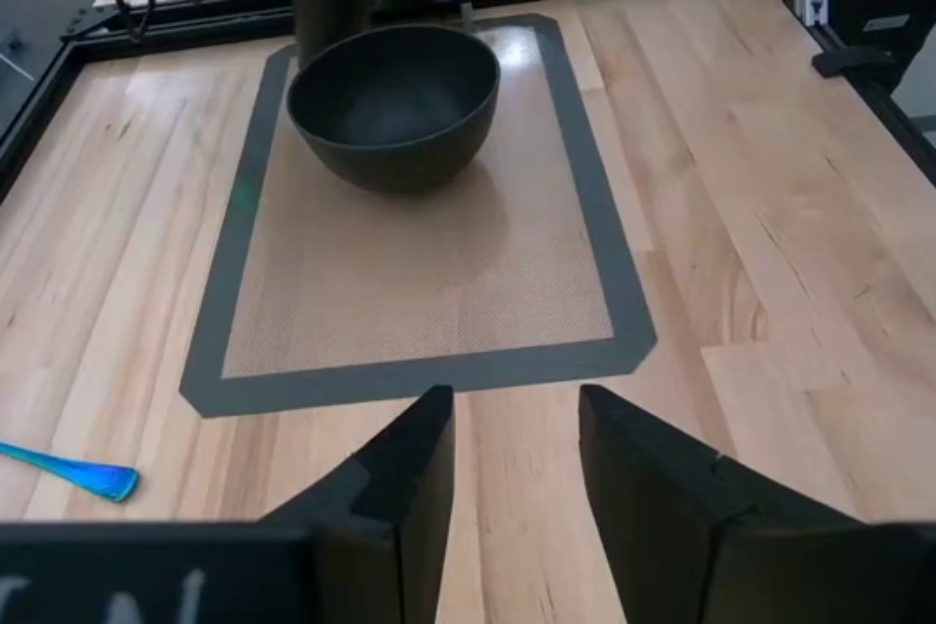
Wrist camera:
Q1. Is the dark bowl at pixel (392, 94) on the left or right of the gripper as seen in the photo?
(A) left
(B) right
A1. A

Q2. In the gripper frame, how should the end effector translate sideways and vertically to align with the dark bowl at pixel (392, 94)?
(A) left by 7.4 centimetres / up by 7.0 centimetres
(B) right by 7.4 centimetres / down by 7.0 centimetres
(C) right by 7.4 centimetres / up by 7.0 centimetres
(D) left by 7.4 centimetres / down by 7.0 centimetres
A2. A

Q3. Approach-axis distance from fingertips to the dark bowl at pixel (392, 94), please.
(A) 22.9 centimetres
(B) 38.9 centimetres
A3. B

